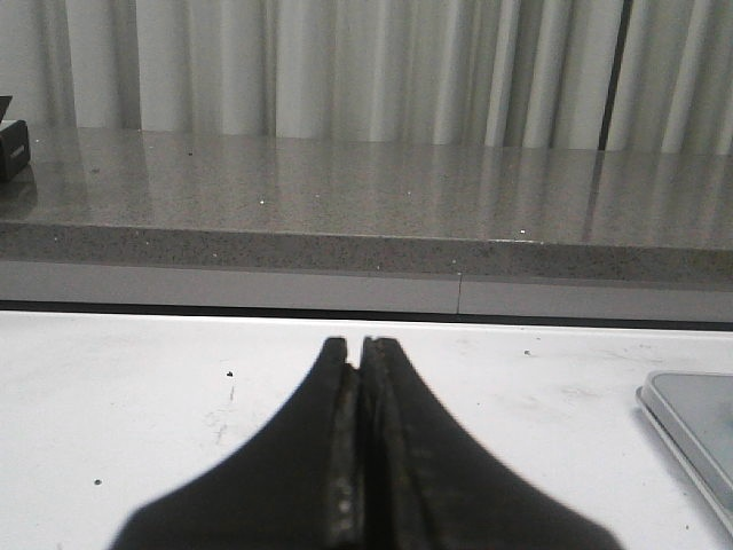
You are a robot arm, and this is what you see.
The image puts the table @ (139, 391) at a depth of 459 millimetres.
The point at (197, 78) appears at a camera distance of 1114 millimetres.
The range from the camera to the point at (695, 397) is 418 millimetres.
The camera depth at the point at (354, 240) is 569 millimetres.
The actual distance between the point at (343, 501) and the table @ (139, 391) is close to 441 millimetres.
